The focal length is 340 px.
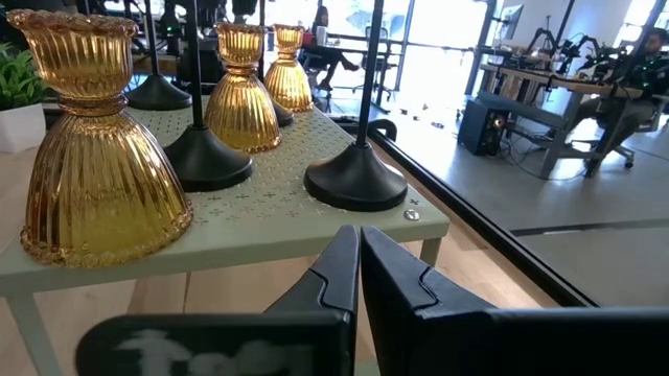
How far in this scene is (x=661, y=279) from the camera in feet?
6.431

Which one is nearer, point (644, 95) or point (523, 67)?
point (644, 95)

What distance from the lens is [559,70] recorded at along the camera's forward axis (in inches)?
123.30

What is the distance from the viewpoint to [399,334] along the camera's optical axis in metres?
0.067

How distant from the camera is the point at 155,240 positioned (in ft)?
0.501

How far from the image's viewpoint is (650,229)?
8.218ft

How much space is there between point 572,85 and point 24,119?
11.113 feet

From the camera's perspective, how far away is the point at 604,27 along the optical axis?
3.081 meters

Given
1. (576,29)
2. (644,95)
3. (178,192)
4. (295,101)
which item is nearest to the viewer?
(178,192)

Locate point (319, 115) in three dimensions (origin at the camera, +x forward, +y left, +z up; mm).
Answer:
(398, 16, 84)

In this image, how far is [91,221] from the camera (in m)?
0.140

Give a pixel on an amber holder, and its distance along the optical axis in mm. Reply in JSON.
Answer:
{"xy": [99, 157], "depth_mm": 139}

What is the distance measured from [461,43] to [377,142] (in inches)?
168.82

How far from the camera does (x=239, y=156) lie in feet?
0.747

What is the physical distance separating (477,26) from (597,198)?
2.543m

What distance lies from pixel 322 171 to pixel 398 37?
4.848m

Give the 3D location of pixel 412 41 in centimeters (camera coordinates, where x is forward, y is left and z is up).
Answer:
(453.6, -106.2, 195.2)

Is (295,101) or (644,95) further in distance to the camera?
(644,95)
